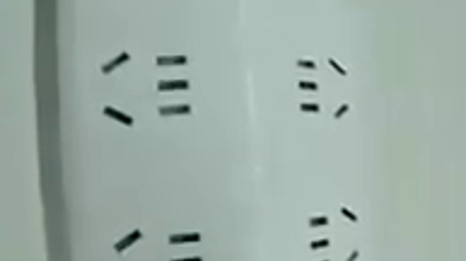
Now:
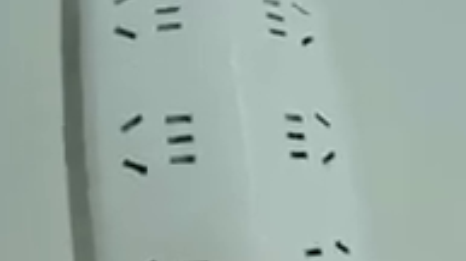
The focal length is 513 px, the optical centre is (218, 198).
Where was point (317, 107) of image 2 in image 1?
[332, 52]
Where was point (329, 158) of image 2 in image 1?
[342, 112]
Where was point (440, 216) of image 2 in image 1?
[447, 175]
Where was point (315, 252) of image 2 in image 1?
[320, 221]
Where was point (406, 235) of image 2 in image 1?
[411, 194]
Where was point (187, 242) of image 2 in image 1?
[175, 207]
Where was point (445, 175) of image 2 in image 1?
[456, 130]
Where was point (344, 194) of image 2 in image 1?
[354, 153]
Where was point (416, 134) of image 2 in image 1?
[430, 83]
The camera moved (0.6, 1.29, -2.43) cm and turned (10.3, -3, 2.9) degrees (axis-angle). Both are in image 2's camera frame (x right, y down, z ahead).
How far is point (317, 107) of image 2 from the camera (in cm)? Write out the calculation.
Same point in image 1: (332, 52)
Lens distortion: too large to triangulate
Depth by eye ≈ 17.8 cm
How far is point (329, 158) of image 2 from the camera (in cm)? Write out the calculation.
Same point in image 1: (342, 112)
Lens distortion: small
Corrected for the turn = (342, 112) rotated by (-10.3, 3, -2.9) degrees = (367, 198)
Disparity in y = 198 - 158 = 40 px
Pixels from centre = 198 - 198 = 0 px
Depth = (focal length * move down - pixels from centre * move ahead) / disparity = (513 * 1.29 - 0 * (-2.43)) / 40 = (661.77 - 0) / 40 = 661.77 / 40 = 16.5 cm
